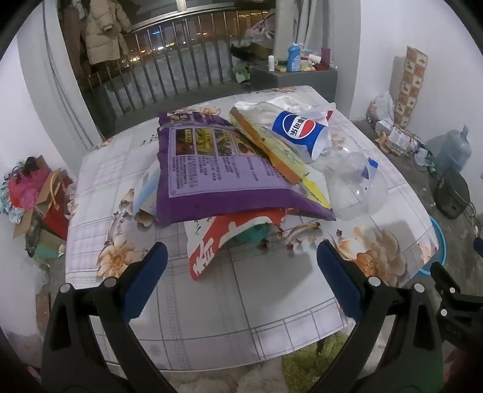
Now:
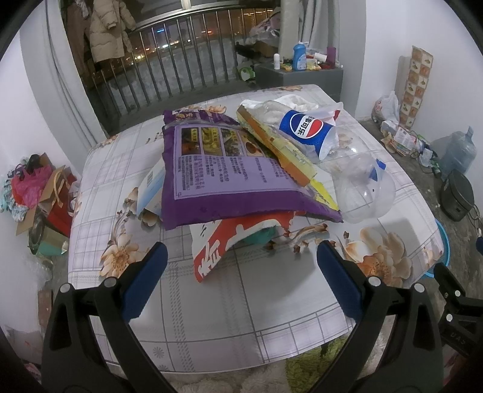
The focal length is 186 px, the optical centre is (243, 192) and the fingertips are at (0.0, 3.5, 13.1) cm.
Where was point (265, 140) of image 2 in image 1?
[256, 141]
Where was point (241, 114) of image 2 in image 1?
[233, 115]
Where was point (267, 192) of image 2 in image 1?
[258, 190]
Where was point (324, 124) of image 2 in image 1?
[316, 124]
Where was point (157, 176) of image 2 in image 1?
[152, 176]
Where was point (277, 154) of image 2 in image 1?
[268, 153]
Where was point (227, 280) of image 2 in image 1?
[222, 279]
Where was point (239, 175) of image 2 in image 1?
[231, 174]
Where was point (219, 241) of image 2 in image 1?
[213, 239]
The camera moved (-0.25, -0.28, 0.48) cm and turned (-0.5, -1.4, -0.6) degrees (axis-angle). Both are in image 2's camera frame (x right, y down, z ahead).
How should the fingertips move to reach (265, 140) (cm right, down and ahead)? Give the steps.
Same point in image 1: (256, 141)
Lens distortion: small
With the camera's turn undone = (256, 141) rotated by (0.5, 1.4, 0.6) degrees = (261, 139)
Parallax in x = 261 - 265 = -4 px, too small to triangulate
Depth ≈ 16.5 cm
Right of the camera = (x - centre x) × depth / focal length = (265 - 243) × 16.5 / 186 = 2.0 cm
Down from the camera = (y - centre y) × depth / focal length = (140 - 192) × 16.5 / 186 = -4.6 cm
From the fingertips = (right, down, depth) - fingertips = (2.0, -4.6, 16.5) - (0.0, 3.5, 13.1) = (2.0, -8.1, 3.4) cm
Is that point where the fingertips would close? no
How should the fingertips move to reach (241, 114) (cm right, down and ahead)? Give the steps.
Same point in image 1: (233, 115)
Lens distortion: small
With the camera's turn undone = (233, 115) rotated by (0.5, 1.4, 0.6) degrees = (238, 113)
Parallax in x = 238 - 241 = -3 px, too small to triangulate
Depth ≈ 17.1 cm
Right of the camera ≈ -0.2 cm
Down from the camera ≈ -7.6 cm
From the fingertips = (right, down, depth) - fingertips = (-0.2, -7.6, 17.1) - (0.0, 3.5, 13.1) = (-0.2, -11.1, 4.0) cm
Is that point where the fingertips would close? no
